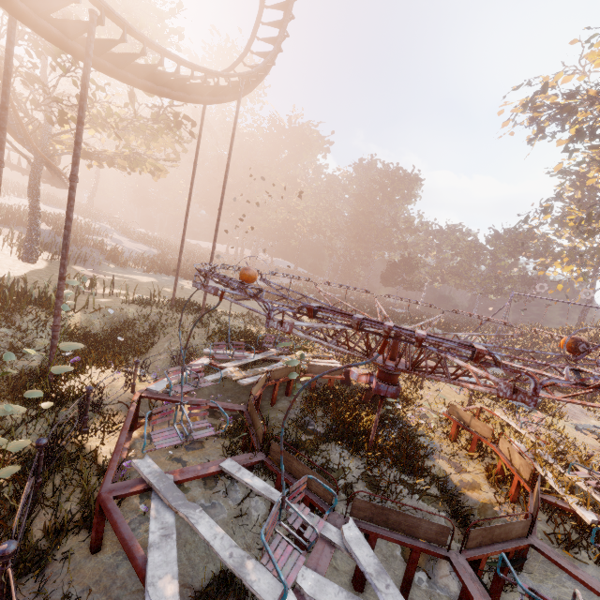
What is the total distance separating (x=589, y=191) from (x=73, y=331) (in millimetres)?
65682

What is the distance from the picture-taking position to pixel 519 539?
5098 mm

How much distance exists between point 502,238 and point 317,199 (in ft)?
127

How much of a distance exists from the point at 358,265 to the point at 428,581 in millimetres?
68000

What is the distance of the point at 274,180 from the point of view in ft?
193

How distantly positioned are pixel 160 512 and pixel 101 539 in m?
1.12

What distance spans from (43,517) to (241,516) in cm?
325

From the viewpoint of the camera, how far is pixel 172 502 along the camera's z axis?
4.16m

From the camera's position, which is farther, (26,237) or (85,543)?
(26,237)

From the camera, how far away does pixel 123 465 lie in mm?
6203

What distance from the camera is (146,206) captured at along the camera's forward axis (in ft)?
189

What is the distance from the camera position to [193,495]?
5605 millimetres

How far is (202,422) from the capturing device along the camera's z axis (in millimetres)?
5406

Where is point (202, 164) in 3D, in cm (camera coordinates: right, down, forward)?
(-1829, -2554, 5656)

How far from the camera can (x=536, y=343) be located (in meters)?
32.8

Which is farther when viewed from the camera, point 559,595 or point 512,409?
point 512,409

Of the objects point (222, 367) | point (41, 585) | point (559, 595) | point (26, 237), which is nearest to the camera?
point (41, 585)

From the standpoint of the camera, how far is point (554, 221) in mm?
42031

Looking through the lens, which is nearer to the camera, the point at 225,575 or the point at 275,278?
the point at 225,575

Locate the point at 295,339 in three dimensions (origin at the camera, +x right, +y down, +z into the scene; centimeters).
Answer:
(-24, 230, 1731)

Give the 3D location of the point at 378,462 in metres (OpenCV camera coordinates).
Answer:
(1.88, 3.92, 7.22)

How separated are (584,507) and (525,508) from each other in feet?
3.61

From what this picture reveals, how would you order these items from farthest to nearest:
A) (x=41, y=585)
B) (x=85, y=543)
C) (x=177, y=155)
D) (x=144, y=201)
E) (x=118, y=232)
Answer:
(x=144, y=201), (x=118, y=232), (x=177, y=155), (x=85, y=543), (x=41, y=585)
